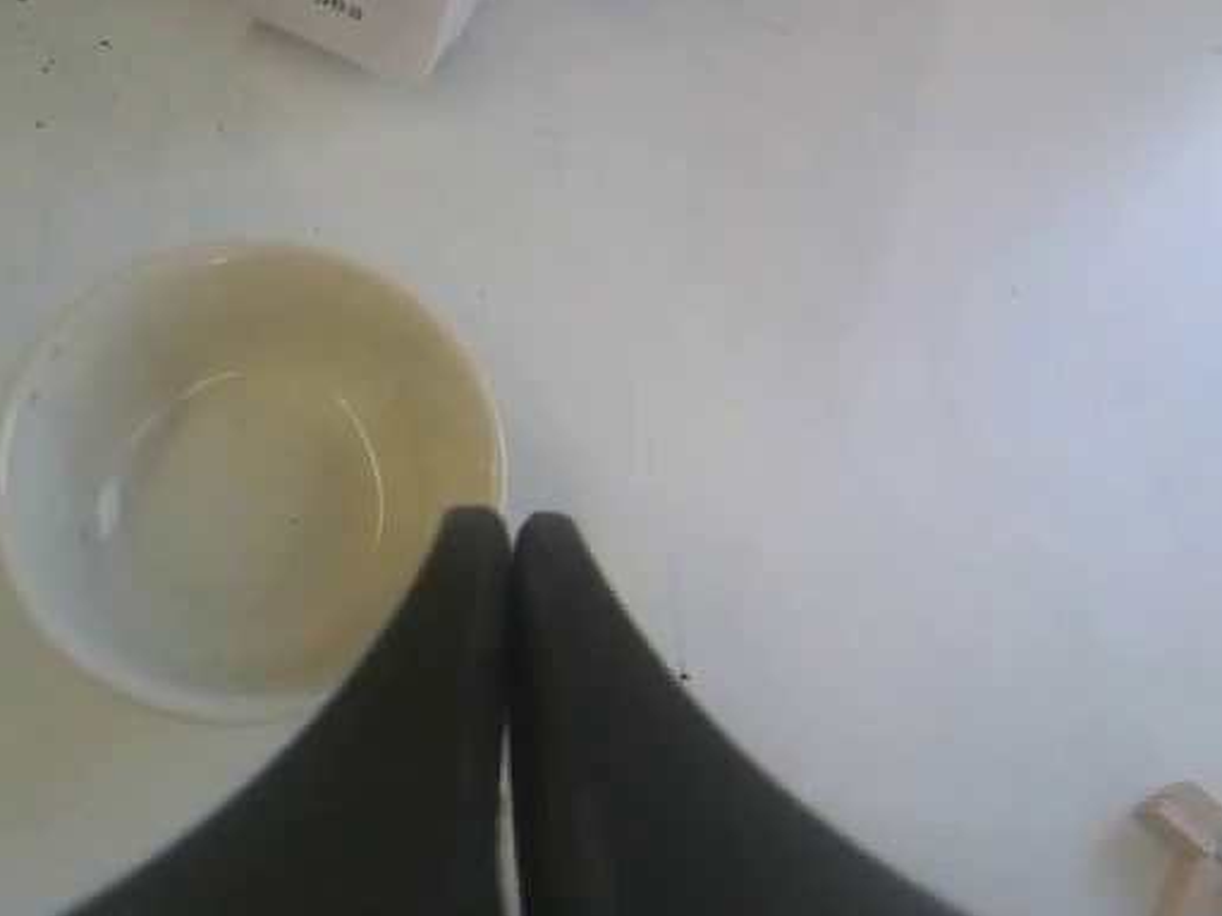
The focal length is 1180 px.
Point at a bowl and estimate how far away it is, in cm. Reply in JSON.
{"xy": [242, 434], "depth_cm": 37.3}
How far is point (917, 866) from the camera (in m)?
0.35
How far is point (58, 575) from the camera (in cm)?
32.1
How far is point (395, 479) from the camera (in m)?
0.37
